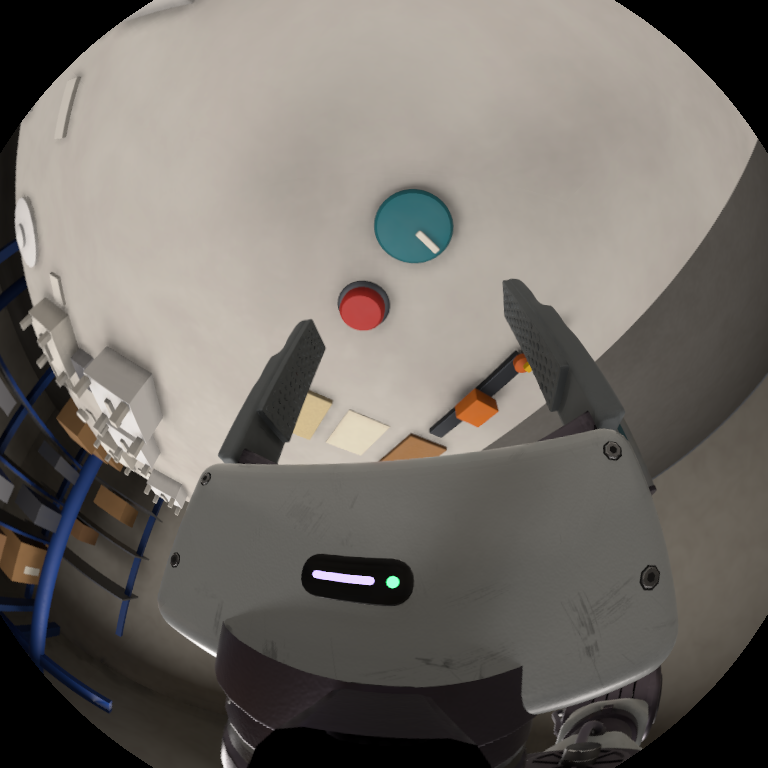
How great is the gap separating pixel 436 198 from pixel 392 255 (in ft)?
0.259

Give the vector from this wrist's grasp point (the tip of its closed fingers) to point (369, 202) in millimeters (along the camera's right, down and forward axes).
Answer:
(-28, -158, 104)

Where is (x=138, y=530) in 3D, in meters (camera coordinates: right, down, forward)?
(-4.974, 2.968, 3.252)

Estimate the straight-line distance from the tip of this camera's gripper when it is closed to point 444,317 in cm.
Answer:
21.3

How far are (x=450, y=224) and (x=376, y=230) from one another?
0.077 metres

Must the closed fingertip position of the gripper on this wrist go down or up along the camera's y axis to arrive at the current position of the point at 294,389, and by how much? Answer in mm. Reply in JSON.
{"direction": "down", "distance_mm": 40}

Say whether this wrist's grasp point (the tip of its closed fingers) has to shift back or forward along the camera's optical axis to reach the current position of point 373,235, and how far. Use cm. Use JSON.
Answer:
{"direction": "forward", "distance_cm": 13.1}

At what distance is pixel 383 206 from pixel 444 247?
0.253 ft

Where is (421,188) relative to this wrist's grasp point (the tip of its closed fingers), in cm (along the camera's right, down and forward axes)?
(2.7, -16.8, 8.9)

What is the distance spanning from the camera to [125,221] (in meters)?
0.230

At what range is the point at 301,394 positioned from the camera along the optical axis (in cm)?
12.5

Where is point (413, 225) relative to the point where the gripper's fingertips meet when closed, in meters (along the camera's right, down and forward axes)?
(0.018, -0.124, 0.100)

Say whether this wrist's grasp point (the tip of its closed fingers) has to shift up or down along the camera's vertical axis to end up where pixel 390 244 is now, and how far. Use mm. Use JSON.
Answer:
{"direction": "up", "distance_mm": 109}

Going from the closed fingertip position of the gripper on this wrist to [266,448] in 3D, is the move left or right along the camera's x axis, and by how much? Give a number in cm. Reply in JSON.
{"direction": "left", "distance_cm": 6.0}

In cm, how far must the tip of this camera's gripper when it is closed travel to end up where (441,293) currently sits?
19.8

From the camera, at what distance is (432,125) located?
0.585 feet

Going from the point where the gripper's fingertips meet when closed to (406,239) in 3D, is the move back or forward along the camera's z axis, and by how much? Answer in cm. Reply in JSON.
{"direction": "forward", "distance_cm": 11.1}

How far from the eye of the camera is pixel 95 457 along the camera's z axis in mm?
2022

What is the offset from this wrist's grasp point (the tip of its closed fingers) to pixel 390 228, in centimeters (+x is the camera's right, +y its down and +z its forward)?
(-0.6, -12.2, 10.4)

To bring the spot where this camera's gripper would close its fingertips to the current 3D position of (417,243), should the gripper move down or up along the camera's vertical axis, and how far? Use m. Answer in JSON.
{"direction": "up", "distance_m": 0.109}
